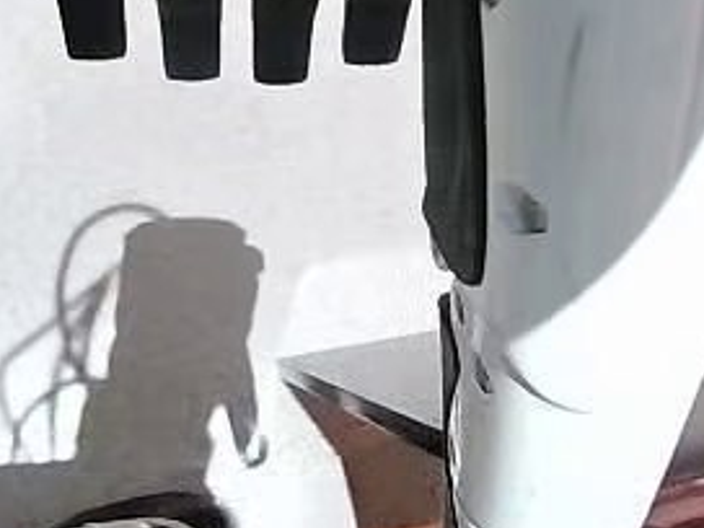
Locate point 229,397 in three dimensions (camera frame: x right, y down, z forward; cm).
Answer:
(-8.2, 8.5, 55.3)

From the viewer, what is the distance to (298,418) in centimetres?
55.9

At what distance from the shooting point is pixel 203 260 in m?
0.565

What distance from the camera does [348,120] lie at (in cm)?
60.4

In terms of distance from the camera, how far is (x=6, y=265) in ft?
1.765

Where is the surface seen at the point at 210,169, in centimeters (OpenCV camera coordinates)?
(-10.1, -6.6, 57.9)

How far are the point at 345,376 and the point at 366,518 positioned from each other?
15.5 centimetres

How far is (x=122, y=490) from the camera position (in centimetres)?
52.8

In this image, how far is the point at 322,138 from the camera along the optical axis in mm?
597

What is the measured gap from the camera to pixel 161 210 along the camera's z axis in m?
0.567

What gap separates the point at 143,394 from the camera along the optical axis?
54.2 cm

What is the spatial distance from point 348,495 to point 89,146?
11.28 inches

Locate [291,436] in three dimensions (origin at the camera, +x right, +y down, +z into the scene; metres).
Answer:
(-0.042, 0.108, 0.556)

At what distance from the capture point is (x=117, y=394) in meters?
0.539

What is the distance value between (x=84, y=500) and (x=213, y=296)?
0.480ft
